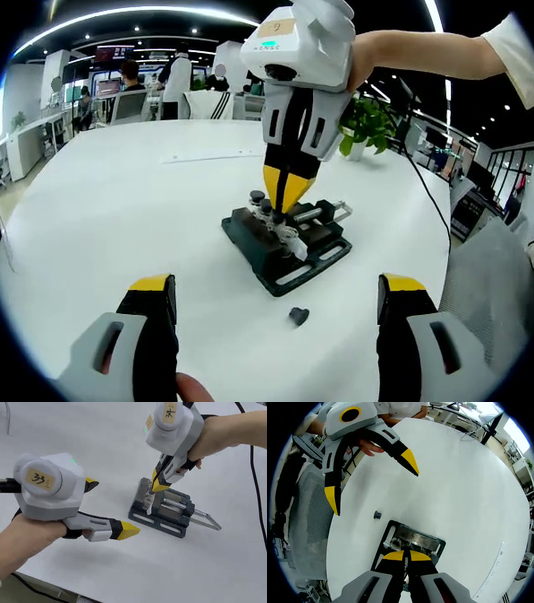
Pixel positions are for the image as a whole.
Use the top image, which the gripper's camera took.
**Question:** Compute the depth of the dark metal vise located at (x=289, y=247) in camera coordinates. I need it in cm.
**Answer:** Approx. 20.2 cm

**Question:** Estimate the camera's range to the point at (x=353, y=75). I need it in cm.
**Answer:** Approx. 12.0 cm

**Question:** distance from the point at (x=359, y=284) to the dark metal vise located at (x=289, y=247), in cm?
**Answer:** Approx. 11.4 cm

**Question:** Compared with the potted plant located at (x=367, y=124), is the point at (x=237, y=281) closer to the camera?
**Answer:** Yep

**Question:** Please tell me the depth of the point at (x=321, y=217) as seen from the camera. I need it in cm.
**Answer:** Approx. 28.3 cm

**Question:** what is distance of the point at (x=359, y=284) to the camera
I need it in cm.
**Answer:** Approx. 21.2 cm

